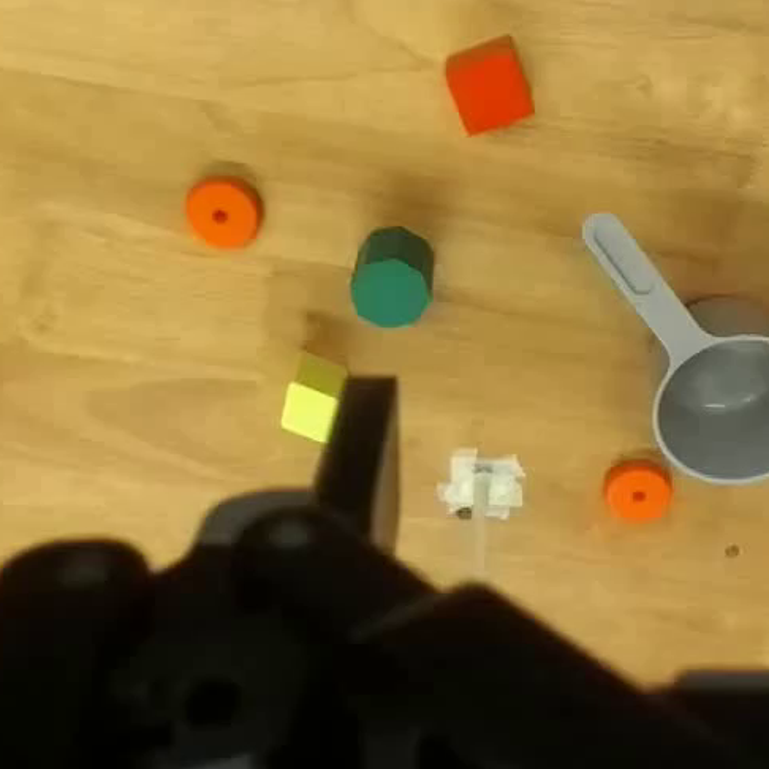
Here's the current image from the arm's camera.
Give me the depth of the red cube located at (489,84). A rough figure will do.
About 0.52 m.
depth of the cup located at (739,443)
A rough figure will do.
About 0.62 m.
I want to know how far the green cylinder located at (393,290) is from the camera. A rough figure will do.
About 0.55 m.
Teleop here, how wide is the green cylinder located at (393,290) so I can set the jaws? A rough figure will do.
About 0.04 m.
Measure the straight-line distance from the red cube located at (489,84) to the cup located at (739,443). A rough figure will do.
About 0.24 m.
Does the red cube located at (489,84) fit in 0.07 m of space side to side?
Yes.
